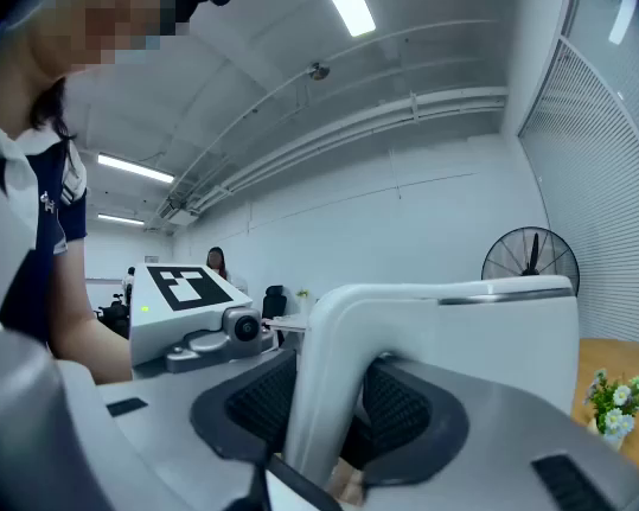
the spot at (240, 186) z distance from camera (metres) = 2.64
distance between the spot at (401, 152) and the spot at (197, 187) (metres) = 3.68
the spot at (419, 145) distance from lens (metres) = 1.69
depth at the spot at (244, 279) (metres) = 2.88
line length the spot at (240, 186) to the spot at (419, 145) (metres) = 2.57
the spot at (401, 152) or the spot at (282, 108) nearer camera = spot at (401, 152)
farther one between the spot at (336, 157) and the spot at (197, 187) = spot at (197, 187)
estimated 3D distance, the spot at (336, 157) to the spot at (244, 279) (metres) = 2.35
